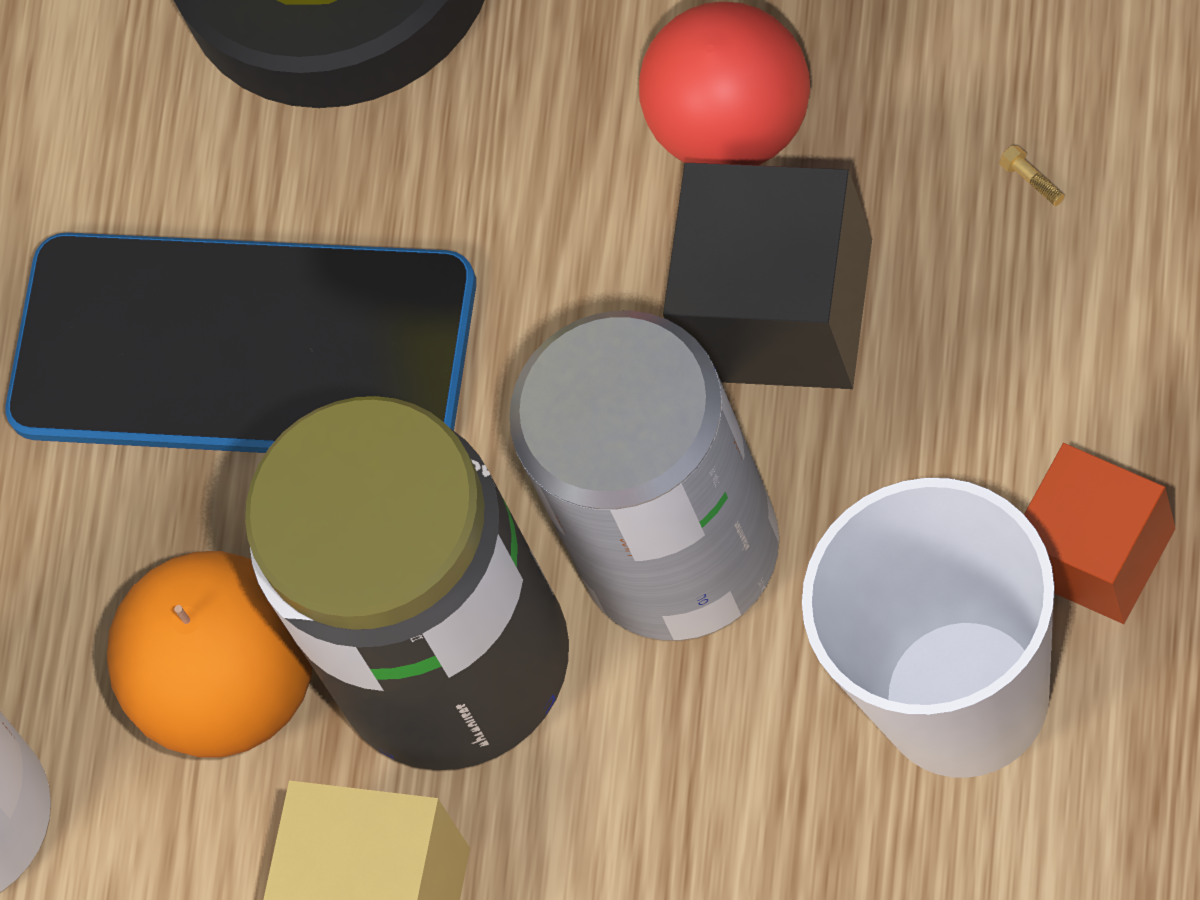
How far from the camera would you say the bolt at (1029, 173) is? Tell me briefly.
Estimated at 6.0 feet.

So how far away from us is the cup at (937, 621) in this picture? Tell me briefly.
About 5.8 feet.

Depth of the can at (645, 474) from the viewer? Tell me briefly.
That's 5.5 feet.

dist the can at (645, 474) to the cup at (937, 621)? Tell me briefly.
Roughly 0.4 feet in a straight line.

